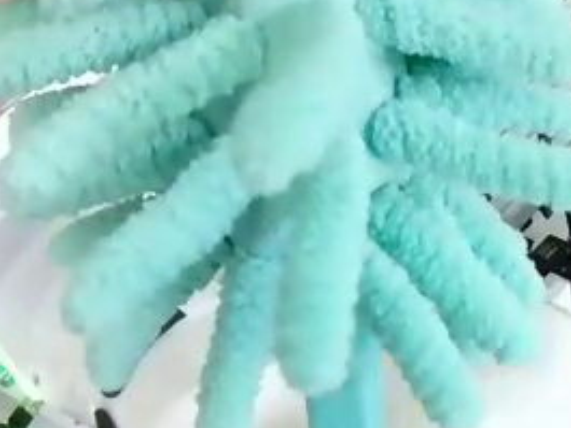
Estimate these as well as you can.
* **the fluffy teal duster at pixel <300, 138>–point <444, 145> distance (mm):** 20
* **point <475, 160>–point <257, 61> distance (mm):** 29
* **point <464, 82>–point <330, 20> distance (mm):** 20
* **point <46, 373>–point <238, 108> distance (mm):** 408
